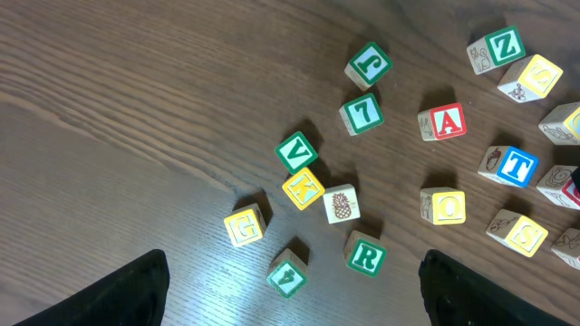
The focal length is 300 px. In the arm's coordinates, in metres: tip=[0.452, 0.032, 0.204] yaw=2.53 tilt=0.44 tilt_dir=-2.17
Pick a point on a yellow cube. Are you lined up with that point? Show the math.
Yellow cube: at (303, 188)
Where the gripper would land: (292, 196)
Offset right in the picture ~ 0.010 m
Offset up in the picture ~ 0.007 m
Picture right, in the arm's axes = (cos(yaw), sin(yaw)) = (cos(2.53), sin(2.53)) = (-0.819, 0.574)
Picture up, in the arm's axes = (-sin(yaw), cos(yaw)) = (-0.574, -0.819)
Move = offset right * picture right + offset up * picture up = 0.010 * (-0.819, 0.574) + 0.007 * (-0.574, -0.819) = (-0.012, 0.000) m
Goal = tip + move = (0.452, 0.032) + (-0.012, 0.000) = (0.440, 0.032) m
Length of the move = sqrt((-0.012)**2 + 0.000**2) = 0.012 m
Lined up (within 0.02 m)? 0.012 < 0.02, so yes
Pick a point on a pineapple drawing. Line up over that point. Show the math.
Pineapple drawing: at (343, 212)
Where the gripper would land: (292, 196)
Offset right in the picture ~ 0.048 m
Offset up in the picture ~ -0.014 m
Picture right, in the arm's axes = (cos(yaw), sin(yaw)) = (cos(2.53), sin(2.53)) = (-0.819, 0.574)
Picture up, in the arm's axes = (-sin(yaw), cos(yaw)) = (-0.574, -0.819)
Move = offset right * picture right + offset up * picture up = 0.048 * (-0.819, 0.574) + (-0.014) * (-0.574, -0.819) = (-0.031, 0.039) m
Goal = tip + move = (0.452, 0.032) + (-0.031, 0.039) = (0.421, 0.071) m
Length of the move = sqrt((-0.031)**2 + 0.039**2) = 0.050 m
Lined up before moving (within 0.02 m)? 0.050 >= 0.02, so no
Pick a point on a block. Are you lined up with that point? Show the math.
Block: at (512, 229)
Where the gripper would land: (292, 196)
Offset right in the picture ~ 0.205 m
Offset up in the picture ~ -0.028 m
Picture right, in the arm's axes = (cos(yaw), sin(yaw)) = (cos(2.53), sin(2.53)) = (-0.819, 0.574)
Picture up, in the arm's axes = (-sin(yaw), cos(yaw)) = (-0.574, -0.819)
Move = offset right * picture right + offset up * picture up = 0.205 * (-0.819, 0.574) + (-0.028) * (-0.574, -0.819) = (-0.152, 0.141) m
Goal = tip + move = (0.452, 0.032) + (-0.152, 0.141) = (0.300, 0.173) m
Length of the move = sqrt((-0.152)**2 + 0.141**2) = 0.207 m
Lined up (within 0.02 m)? 0.207 >= 0.02, so no
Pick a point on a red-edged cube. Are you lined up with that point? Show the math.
Red-edged cube: at (441, 120)
Where the gripper would land: (292, 196)
Offset right in the picture ~ 0.137 m
Offset up in the picture ~ 0.071 m
Picture right, in the arm's axes = (cos(yaw), sin(yaw)) = (cos(2.53), sin(2.53)) = (-0.819, 0.574)
Picture up, in the arm's axes = (-sin(yaw), cos(yaw)) = (-0.574, -0.819)
Move = offset right * picture right + offset up * picture up = 0.137 * (-0.819, 0.574) + 0.071 * (-0.574, -0.819) = (-0.153, 0.020) m
Goal = tip + move = (0.452, 0.032) + (-0.153, 0.020) = (0.299, 0.052) m
Length of the move = sqrt((-0.153)**2 + 0.020**2) = 0.154 m
Lined up (within 0.02 m)? 0.154 >= 0.02, so no
